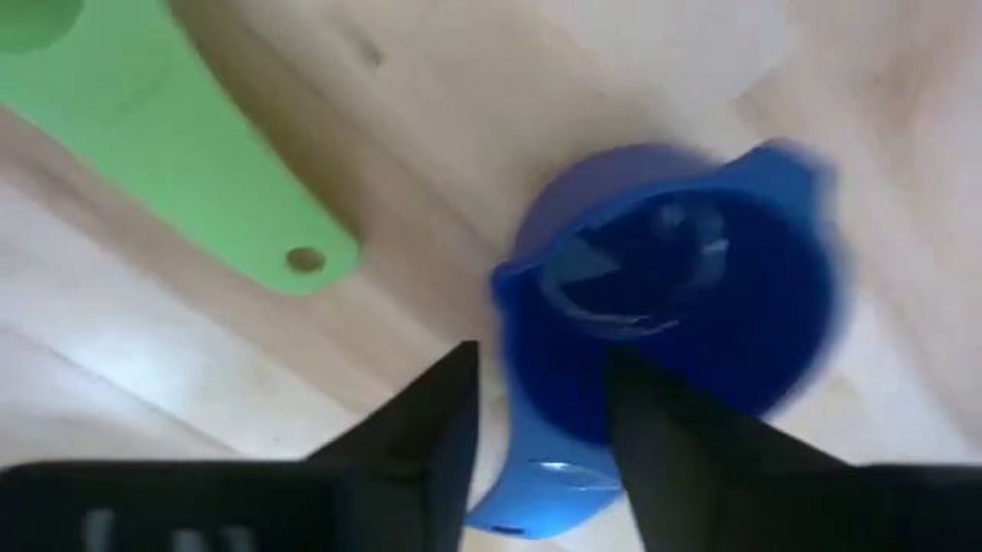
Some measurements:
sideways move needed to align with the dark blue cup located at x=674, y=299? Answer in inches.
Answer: 1.5 in to the right
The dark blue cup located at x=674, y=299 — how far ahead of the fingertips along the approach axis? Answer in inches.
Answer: approximately 1.1 in
